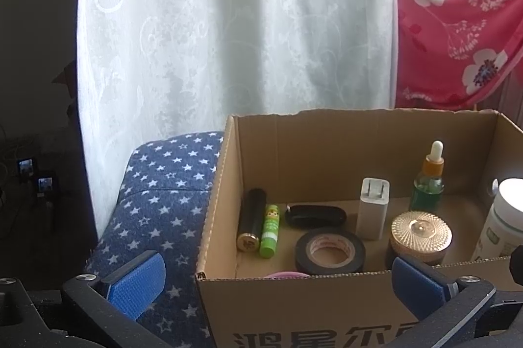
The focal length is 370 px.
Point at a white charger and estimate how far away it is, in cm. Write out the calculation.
Position in the image: (373, 201)
Endpoints: (368, 239), (377, 178)
Apparent size = √((377 - 368)² + (239 - 178)²) = 62 px
Physical size ≈ 6.2 cm
Depth = focal length · physical size / apparent size = 370 · 6.2 / 62 = 37.0 cm
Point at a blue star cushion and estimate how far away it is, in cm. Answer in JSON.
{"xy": [160, 200], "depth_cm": 43.1}
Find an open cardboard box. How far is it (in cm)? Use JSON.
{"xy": [307, 307], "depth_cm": 19.9}
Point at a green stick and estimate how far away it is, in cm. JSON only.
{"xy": [270, 223], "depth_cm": 36.5}
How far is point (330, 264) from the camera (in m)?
0.319
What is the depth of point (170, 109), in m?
0.624
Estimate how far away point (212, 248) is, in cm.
22.2
